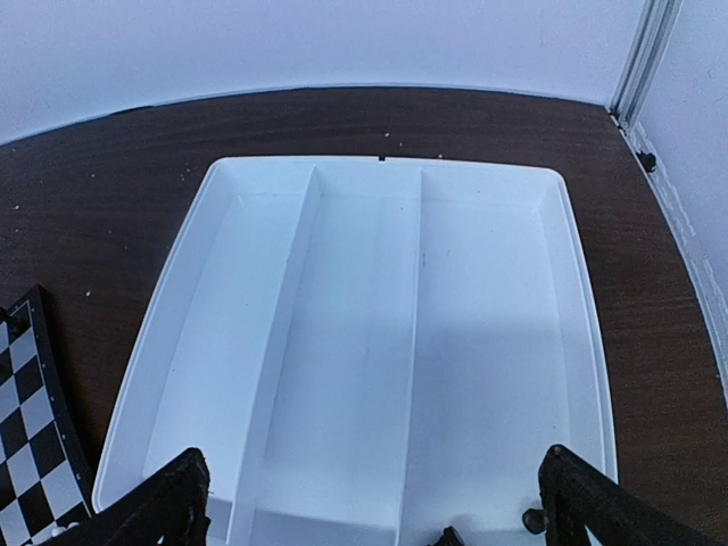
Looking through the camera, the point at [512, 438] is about 19.8cm away.
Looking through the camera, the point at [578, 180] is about 31.6cm away.
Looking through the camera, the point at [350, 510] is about 18.1cm away.
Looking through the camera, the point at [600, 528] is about 6.0cm away.
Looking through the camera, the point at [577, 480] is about 7.2cm away.
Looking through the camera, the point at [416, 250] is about 27.1cm away.
